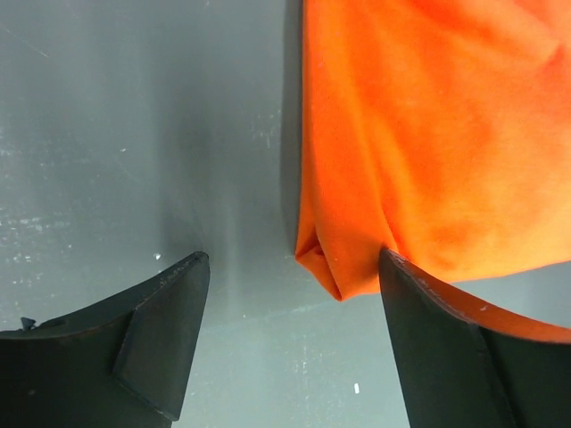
**Question:** From the camera's point of view, is the point at (219, 168) or the point at (281, 358) farther away?
A: the point at (281, 358)
B: the point at (219, 168)
**Answer:** A: the point at (281, 358)

**Question:** What depth does the camera see the orange t-shirt at (419, 134) at?
A: 97 millimeters
B: 144 millimeters
**Answer:** B: 144 millimeters

**Question:** how far away is the point at (419, 395) from the camera in this shot
A: 64 millimeters
B: 99 millimeters
**Answer:** B: 99 millimeters

**Question:** how far between the point at (267, 103) and the point at (219, 168)
A: 22 millimeters
B: 33 millimeters
**Answer:** B: 33 millimeters

**Question:** distance camera the point at (277, 285)
A: 168 millimeters
B: 257 millimeters
C: 73 millimeters
D: 111 millimeters
**Answer:** A: 168 millimeters

**Question:** Is the point at (267, 103) less than 220 millimeters out from the lens?
A: Yes
B: No
**Answer:** A: Yes

